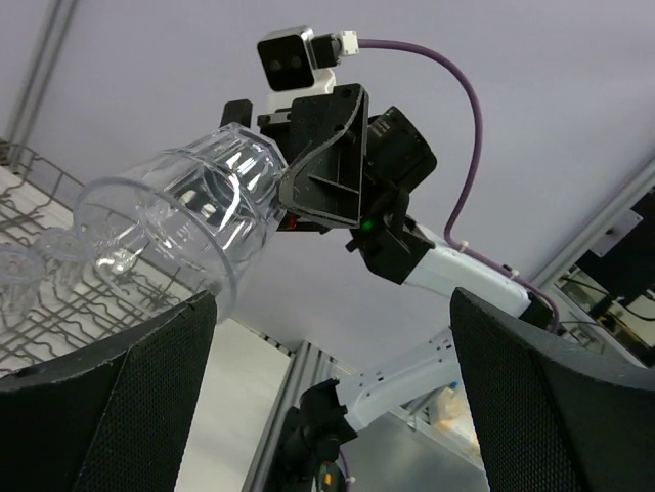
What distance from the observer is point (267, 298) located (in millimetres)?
879

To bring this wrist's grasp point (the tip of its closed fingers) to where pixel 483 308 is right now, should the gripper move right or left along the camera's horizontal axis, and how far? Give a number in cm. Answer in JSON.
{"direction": "right", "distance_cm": 4.6}

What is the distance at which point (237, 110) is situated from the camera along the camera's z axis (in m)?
0.304

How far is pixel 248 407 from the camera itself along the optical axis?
0.656m

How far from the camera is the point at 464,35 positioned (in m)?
0.675

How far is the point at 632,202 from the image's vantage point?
73.3 centimetres

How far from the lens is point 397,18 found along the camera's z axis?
67.5cm

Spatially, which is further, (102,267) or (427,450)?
(427,450)

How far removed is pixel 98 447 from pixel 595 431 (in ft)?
0.292

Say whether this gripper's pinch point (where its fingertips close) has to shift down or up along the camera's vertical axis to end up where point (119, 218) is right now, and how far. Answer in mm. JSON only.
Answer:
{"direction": "up", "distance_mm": 31}

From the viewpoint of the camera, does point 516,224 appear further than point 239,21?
Yes

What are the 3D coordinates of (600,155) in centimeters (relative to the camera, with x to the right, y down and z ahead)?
(48.6, -16.8, 72.2)

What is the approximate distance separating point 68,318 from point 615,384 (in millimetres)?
685

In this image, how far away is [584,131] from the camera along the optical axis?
710mm

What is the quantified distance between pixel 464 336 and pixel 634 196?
799mm

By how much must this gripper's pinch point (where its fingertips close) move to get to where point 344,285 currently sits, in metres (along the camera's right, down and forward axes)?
(0.025, 0.061, 0.702)

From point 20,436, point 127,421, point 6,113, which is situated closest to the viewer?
point 20,436

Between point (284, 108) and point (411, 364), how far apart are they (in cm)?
37.3

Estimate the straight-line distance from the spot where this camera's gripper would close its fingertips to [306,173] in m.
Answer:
0.097

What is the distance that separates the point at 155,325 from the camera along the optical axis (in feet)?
0.351

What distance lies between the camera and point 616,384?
2.42 inches

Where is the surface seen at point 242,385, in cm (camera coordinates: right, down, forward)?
(-15.7, 23.7, 68.5)

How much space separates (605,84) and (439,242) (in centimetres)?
50.5

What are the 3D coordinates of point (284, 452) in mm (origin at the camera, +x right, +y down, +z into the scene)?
(-74, 304, 592)

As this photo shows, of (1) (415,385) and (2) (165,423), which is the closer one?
(2) (165,423)

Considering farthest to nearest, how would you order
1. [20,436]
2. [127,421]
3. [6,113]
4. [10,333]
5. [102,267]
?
1. [6,113]
2. [10,333]
3. [102,267]
4. [127,421]
5. [20,436]

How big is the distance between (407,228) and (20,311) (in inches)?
20.23
